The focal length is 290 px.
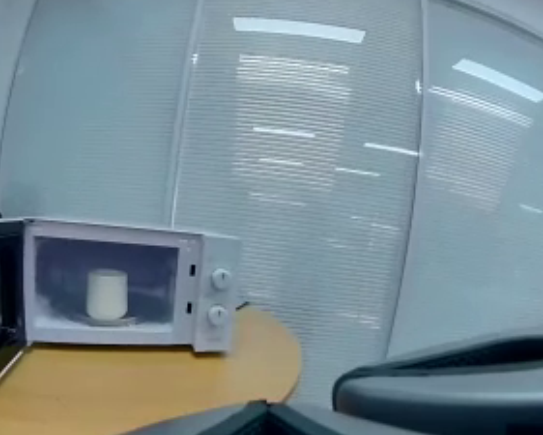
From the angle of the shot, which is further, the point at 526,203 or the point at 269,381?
the point at 526,203

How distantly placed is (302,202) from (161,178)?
0.663 m

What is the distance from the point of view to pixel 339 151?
4.276ft

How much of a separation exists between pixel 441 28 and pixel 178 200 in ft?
5.340

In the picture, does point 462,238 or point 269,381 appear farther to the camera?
point 462,238

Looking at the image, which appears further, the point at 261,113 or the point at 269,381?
the point at 261,113

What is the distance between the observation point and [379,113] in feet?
4.289

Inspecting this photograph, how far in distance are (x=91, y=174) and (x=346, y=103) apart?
1.284m

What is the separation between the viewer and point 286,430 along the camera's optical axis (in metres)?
0.080

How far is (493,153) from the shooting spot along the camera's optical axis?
1300mm

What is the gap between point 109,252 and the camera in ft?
1.902

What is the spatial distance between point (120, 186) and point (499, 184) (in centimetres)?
190.0

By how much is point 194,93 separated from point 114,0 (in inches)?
32.72

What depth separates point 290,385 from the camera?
509 millimetres

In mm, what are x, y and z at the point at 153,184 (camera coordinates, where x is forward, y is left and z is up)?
(1327, 554, 163)

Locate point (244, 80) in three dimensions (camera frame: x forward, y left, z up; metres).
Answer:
(1.317, 0.124, 0.644)

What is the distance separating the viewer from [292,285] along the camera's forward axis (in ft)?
4.219

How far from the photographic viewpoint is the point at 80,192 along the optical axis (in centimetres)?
134.1

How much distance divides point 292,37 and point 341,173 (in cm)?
70.2

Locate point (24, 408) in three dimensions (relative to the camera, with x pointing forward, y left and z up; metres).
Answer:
(0.285, 0.357, -0.263)

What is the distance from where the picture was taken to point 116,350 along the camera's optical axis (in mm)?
529
